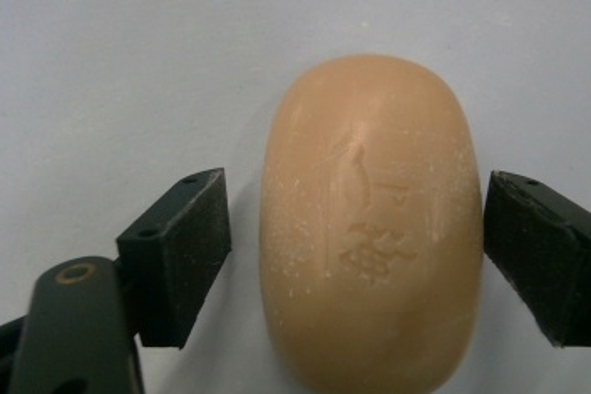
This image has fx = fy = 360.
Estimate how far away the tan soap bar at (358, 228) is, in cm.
8.3
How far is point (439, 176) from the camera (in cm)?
9.0
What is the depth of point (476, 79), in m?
0.125
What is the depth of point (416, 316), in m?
0.085
